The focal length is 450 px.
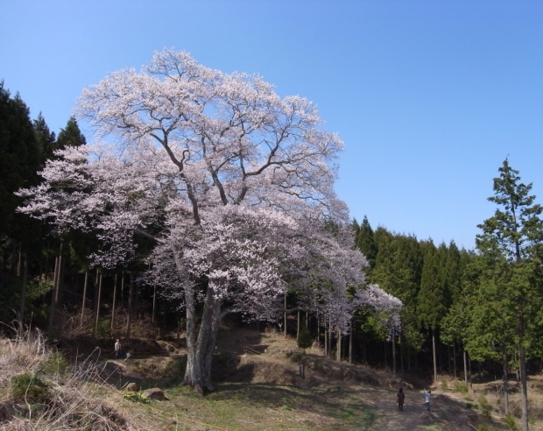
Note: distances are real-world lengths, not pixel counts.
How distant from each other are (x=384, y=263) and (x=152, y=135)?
80.6ft

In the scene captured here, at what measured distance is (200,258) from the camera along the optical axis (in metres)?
14.5

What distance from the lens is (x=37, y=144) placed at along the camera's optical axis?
61.7 feet

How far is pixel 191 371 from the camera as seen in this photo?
15.3m

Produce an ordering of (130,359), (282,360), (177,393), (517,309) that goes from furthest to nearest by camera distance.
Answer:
1. (282,360)
2. (130,359)
3. (517,309)
4. (177,393)

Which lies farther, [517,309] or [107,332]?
[107,332]

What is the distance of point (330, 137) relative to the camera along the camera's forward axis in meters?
15.8

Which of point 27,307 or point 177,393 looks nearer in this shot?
point 177,393

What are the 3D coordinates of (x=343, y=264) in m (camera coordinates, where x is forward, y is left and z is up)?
(15.90, -2.56, -1.75)

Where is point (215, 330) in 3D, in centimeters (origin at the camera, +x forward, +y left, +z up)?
(1592, 200, -408)

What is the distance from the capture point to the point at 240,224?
47.6 feet

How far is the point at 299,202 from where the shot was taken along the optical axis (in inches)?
639

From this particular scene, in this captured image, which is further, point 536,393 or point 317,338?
point 317,338

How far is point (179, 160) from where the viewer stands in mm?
16766

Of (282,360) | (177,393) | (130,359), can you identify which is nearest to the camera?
(177,393)

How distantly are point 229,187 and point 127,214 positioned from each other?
3767 mm

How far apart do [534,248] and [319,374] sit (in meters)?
13.4

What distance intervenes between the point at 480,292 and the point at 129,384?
1433 centimetres

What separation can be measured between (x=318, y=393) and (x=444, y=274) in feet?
76.9

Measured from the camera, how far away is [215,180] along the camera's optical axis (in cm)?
1592

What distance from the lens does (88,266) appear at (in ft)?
69.5

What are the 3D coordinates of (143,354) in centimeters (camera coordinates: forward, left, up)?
(2512, 717, -776)

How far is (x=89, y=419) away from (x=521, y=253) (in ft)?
55.8
